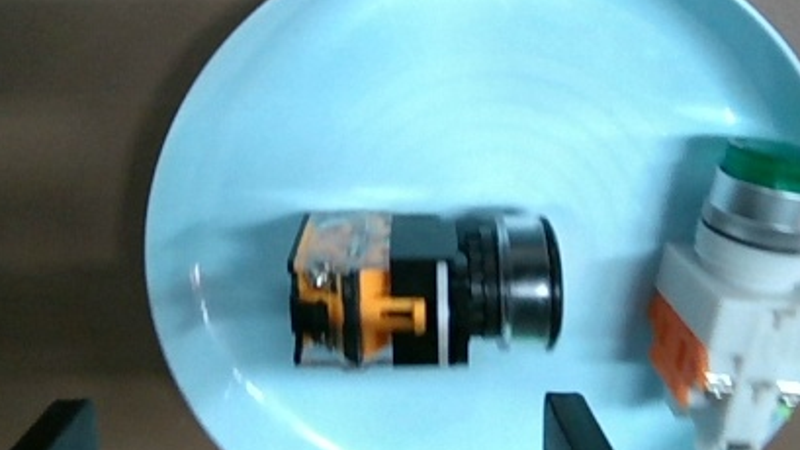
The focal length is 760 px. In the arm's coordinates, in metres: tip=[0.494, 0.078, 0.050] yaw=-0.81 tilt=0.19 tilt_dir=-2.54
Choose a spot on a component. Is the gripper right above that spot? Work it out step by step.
Component: pixel (398, 288)
Going straight down, the gripper lands at: (332, 354)
Gap right in the image: about 0.017 m
Gap up in the image: about 0.017 m
Image right, in the arm's axes = (cos(yaw), sin(yaw)) = (cos(-0.81), sin(-0.81)) = (0.689, -0.724)
Image up, in the arm's axes = (-sin(yaw), cos(yaw)) = (0.724, 0.689)
Move = gap right * image right + gap up * image up = 0.017 * (0.689, -0.724) + 0.017 * (0.724, 0.689) = (0.024, -0.001) m
New position = tip + move = (0.494, 0.078) + (0.024, -0.001) = (0.518, 0.077) m
Length of the move = sqrt(0.024^2 + (-0.001)^2) = 0.024 m
Lined up (within 0.02 m)? 0.024 >= 0.02, so no
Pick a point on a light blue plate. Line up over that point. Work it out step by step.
Light blue plate: pixel (550, 67)
Going straight down, the gripper lands at: (332, 354)
Gap right in the image: about 0.058 m
Gap up in the image: about 0.064 m
Image right, in the arm's axes = (cos(yaw), sin(yaw)) = (cos(-0.81), sin(-0.81)) = (0.689, -0.724)
Image up, in the arm's axes = (-sin(yaw), cos(yaw)) = (0.724, 0.689)
Move = gap right * image right + gap up * image up = 0.058 * (0.689, -0.724) + 0.064 * (0.724, 0.689) = (0.086, 0.002) m
New position = tip + move = (0.494, 0.078) + (0.086, 0.002) = (0.580, 0.080) m
Length of the move = sqrt(0.086^2 + 0.002^2) = 0.086 m
Lined up to begin with (within 0.02 m)? 0.086 >= 0.02, so no
